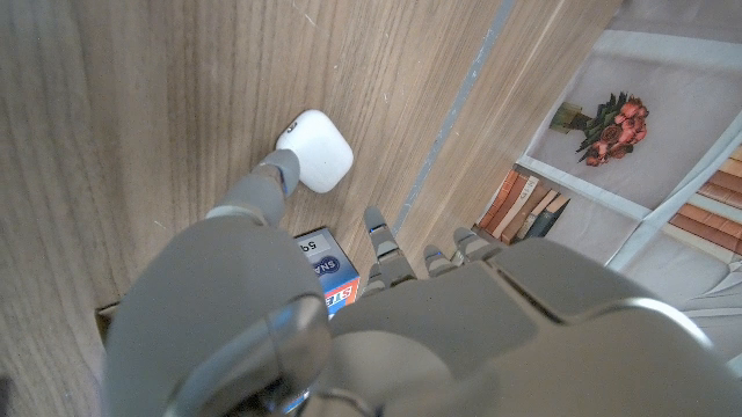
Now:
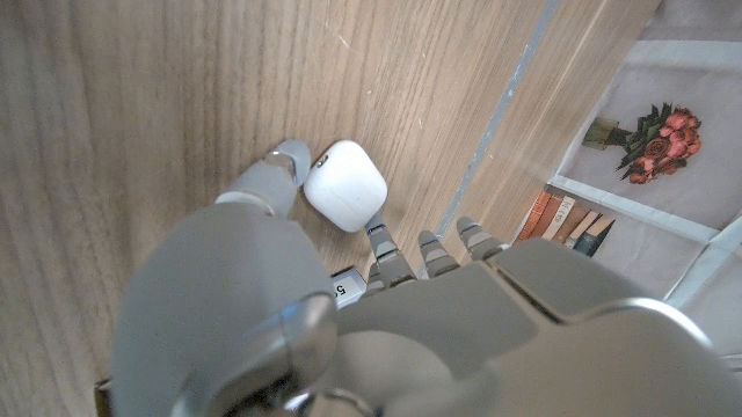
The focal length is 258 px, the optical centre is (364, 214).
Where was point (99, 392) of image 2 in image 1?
[98, 316]
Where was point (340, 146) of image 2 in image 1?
[308, 115]
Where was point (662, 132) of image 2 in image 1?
[617, 119]
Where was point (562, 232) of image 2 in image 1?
[526, 208]
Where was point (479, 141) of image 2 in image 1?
[445, 118]
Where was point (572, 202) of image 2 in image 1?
[536, 181]
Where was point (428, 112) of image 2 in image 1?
[393, 88]
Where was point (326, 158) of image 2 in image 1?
[295, 124]
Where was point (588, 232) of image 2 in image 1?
[547, 209]
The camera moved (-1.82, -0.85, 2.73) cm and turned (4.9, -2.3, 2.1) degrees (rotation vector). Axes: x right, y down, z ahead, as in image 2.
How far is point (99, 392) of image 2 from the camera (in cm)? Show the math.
In image 1: (98, 316)
Lens distortion: small, but non-square pixels can throw off triangulation
Estimated depth ≈ 14.5 cm
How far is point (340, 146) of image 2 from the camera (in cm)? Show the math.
In image 1: (308, 115)
Lens distortion: small, but non-square pixels can throw off triangulation
Estimated depth ≈ 15.1 cm
